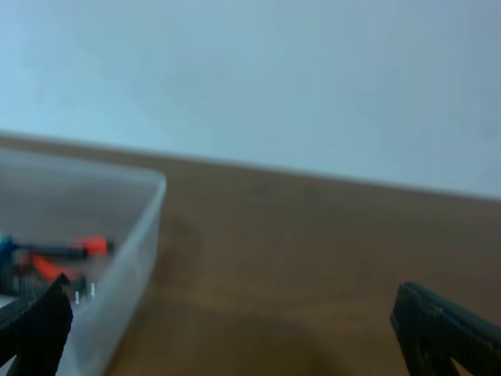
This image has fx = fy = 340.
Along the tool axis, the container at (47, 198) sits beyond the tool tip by 24 cm.
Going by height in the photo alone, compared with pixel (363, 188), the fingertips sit lower.
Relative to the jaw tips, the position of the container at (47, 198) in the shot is higher.
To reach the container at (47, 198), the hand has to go left.
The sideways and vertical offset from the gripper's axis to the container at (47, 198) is 19 cm left and 9 cm down.
